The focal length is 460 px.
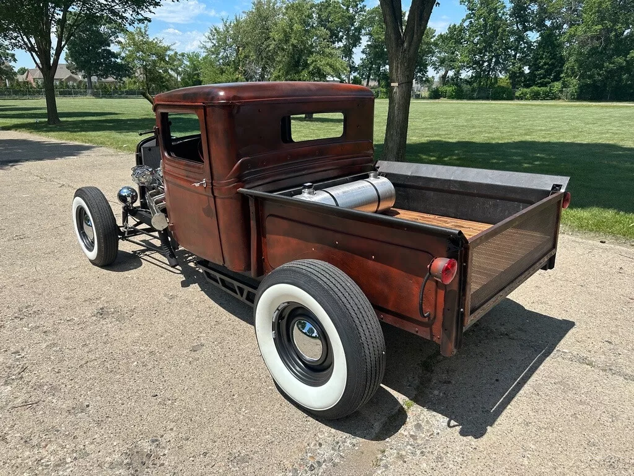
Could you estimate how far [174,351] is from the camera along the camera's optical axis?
10.7 feet

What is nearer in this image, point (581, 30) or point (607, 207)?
point (607, 207)

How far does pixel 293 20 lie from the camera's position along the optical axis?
23219 millimetres

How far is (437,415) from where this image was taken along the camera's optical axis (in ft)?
8.57

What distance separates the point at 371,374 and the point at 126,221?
3533 millimetres

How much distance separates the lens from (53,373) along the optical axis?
118 inches

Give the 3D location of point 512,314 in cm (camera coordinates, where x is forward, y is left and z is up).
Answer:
(374, -160, -63)

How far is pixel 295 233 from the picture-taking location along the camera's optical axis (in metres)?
2.81

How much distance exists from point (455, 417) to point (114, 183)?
7880 millimetres

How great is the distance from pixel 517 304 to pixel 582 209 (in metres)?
3.42

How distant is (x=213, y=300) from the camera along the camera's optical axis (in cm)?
403

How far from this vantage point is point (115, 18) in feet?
66.7

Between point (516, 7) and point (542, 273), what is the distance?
255 feet

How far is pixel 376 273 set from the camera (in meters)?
2.46

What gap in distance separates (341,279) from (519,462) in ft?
4.12

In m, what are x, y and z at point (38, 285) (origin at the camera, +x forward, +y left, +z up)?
(4.33, 2.64, -0.45)

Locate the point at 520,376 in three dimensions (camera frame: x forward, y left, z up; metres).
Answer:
(2.95, -1.31, -0.89)

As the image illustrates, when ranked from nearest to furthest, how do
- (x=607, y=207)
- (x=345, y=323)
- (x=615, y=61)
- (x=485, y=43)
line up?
1. (x=345, y=323)
2. (x=607, y=207)
3. (x=615, y=61)
4. (x=485, y=43)

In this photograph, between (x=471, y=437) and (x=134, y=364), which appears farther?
(x=134, y=364)

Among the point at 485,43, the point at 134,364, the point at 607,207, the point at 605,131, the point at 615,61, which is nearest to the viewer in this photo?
the point at 134,364

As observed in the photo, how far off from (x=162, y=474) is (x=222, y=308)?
1.76 m

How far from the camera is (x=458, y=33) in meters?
73.1

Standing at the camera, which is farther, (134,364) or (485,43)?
(485,43)
